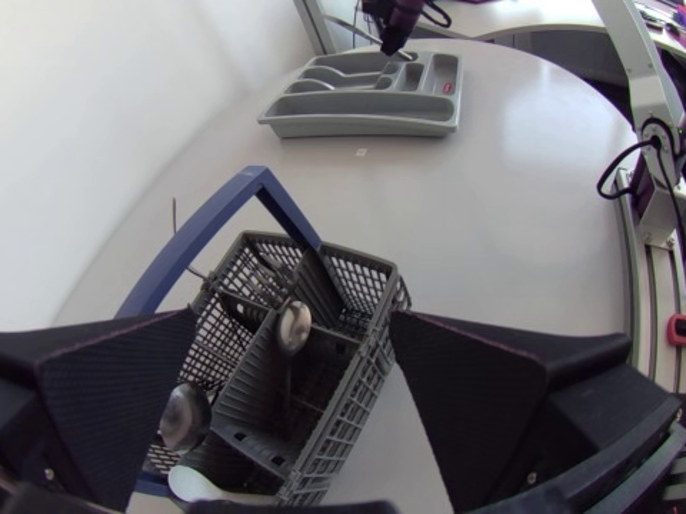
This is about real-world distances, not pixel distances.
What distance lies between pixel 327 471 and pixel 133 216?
65.2 cm

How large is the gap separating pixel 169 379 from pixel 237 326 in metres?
0.20

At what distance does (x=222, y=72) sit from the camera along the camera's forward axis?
770mm

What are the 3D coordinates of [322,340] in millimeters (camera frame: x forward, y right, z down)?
(228, -14, 60)

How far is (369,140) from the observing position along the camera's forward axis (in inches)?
20.11

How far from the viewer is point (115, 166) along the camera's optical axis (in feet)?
1.86

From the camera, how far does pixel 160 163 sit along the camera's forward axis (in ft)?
2.22

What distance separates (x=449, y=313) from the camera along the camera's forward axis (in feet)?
1.03

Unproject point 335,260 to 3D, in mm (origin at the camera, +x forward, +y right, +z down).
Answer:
(260, -6, 3)

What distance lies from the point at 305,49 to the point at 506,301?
118.8 centimetres

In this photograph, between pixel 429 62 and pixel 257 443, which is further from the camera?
pixel 429 62

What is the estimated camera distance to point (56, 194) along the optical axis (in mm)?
456

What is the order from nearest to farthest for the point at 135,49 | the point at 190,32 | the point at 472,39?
the point at 135,49, the point at 190,32, the point at 472,39

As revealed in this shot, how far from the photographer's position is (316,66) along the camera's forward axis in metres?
0.63

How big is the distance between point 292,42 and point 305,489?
1267mm

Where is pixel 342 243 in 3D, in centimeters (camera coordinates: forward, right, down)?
(40.2, -0.1, -1.7)

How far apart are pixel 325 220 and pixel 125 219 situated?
507mm

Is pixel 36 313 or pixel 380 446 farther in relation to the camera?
pixel 36 313

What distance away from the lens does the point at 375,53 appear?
24.32 inches

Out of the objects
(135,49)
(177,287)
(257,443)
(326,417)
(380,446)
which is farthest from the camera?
(135,49)

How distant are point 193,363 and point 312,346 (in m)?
0.11

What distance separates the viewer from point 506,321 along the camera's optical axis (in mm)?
289

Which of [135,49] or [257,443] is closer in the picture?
[257,443]
